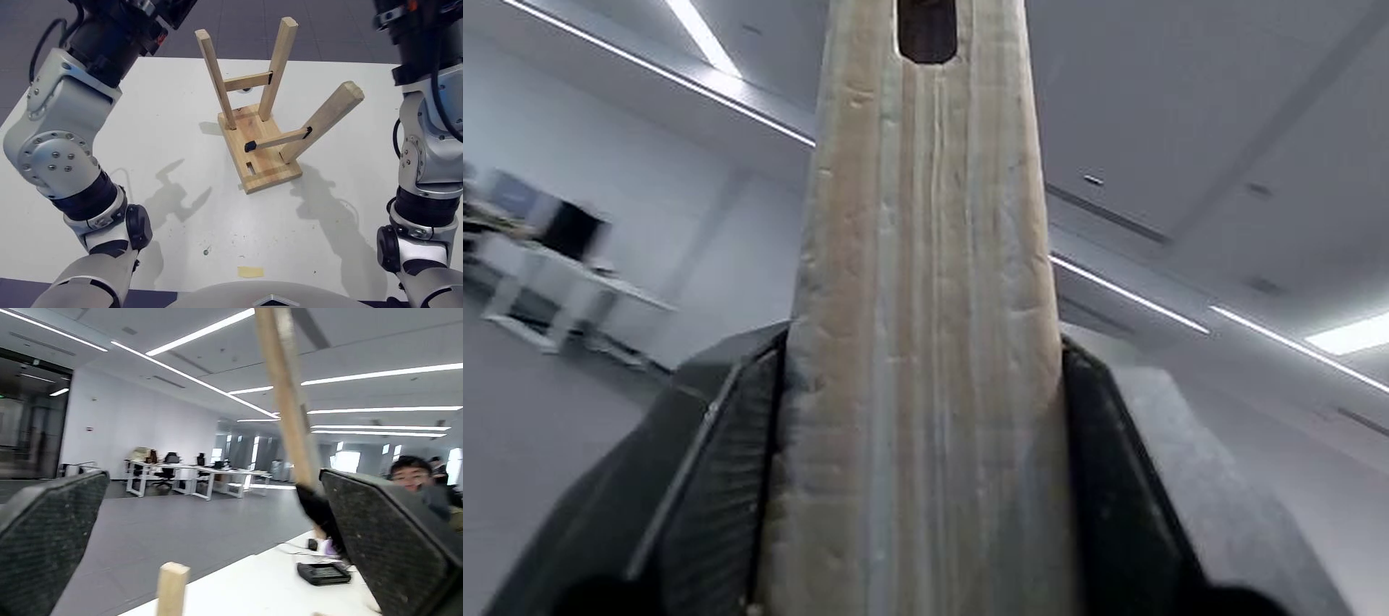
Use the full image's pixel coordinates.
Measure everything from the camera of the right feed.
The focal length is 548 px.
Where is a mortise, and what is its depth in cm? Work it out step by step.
Location: (927, 6)
Opposite edges: (896, 7), (955, 6)
Size in the image = sqrt((955 - 896)^2 + (7 - 6)^2) = 59 px
Physical size ≈ 1.2 cm
Distance = focal length * physical size / size in the image = 548 * 1.2 / 59 = 11.1 cm
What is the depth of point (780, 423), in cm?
7.7
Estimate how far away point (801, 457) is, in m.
0.07
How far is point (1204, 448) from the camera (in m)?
0.06
